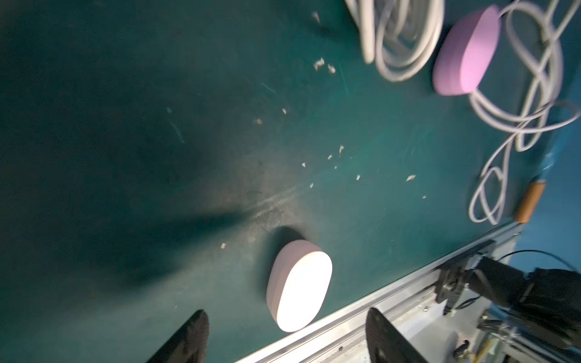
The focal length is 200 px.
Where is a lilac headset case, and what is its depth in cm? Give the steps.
Position in the image: (461, 54)
Endpoints: (444, 39), (490, 61)
Span in pixels = √((490 − 444)² + (61 − 39)²) = 51 px
Actual span ≈ 4.3 cm
Distance from the camera = focal length × actual span ÷ span in pixels = 200 × 4.3 ÷ 51 = 16.9 cm
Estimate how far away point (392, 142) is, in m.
0.179
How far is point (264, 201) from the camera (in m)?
0.132
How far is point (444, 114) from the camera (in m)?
0.206
